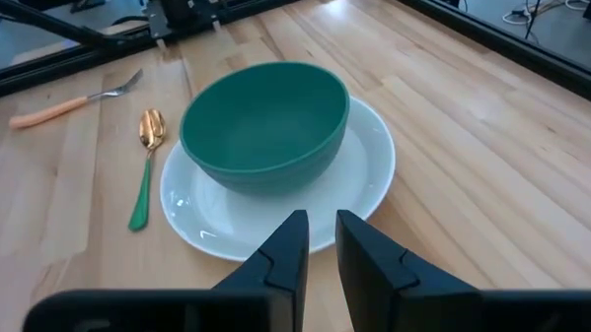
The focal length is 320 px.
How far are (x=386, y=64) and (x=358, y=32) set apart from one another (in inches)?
4.36

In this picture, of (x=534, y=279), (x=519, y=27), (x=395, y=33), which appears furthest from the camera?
(x=519, y=27)

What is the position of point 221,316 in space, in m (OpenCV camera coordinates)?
(-0.008, 0.016, 0.033)

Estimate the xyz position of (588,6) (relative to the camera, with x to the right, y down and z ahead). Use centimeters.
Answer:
(185.7, -101.3, 201.0)

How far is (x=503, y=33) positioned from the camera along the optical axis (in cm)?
41.4

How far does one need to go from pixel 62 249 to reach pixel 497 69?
0.526 m

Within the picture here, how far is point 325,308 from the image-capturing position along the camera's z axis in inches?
9.19

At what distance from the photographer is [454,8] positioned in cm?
48.3

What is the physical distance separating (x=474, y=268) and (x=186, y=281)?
226 mm

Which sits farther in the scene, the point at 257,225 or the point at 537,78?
the point at 537,78

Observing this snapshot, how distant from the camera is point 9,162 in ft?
1.382

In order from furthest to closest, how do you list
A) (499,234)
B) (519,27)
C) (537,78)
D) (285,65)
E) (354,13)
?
(519,27), (354,13), (537,78), (285,65), (499,234)

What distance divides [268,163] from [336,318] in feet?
0.543

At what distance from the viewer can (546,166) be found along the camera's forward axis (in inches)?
11.28

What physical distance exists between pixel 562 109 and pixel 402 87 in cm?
16.7

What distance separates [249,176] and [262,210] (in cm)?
7.0

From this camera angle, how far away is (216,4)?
2.054ft

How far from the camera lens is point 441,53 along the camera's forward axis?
0.436 meters

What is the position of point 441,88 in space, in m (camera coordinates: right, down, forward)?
(0.177, -0.094, 0.385)

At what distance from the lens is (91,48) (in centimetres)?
58.8

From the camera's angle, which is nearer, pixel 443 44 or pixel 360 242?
pixel 360 242

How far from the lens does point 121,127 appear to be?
1.422 feet

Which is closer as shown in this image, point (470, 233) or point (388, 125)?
point (470, 233)
